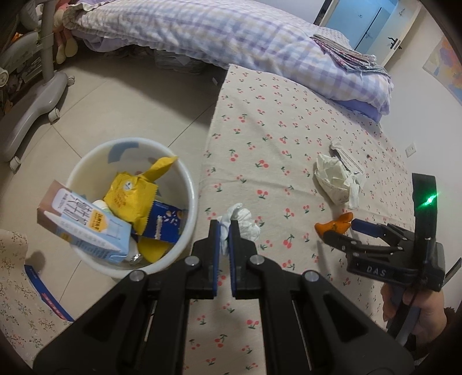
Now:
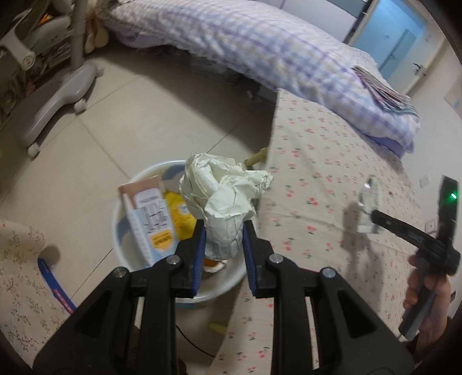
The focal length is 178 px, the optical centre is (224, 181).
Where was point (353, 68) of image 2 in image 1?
[311, 37]
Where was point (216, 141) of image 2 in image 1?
[182, 130]
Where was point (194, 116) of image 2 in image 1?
[159, 109]
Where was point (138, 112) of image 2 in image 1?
[106, 112]
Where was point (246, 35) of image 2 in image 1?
[198, 22]
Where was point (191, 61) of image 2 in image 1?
[155, 58]
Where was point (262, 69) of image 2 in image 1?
[215, 51]
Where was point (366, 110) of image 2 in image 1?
[327, 73]
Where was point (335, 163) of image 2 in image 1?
[292, 125]
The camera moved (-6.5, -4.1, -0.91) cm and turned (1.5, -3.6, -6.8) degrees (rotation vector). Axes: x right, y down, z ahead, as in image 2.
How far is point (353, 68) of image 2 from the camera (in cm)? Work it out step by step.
In image 1: (311, 37)
Lens distortion: too large to triangulate
Estimated depth ≈ 35.1 cm
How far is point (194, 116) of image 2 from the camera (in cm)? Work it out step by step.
In image 1: (159, 109)
Lens distortion: too large to triangulate
Estimated depth ≈ 67.9 cm
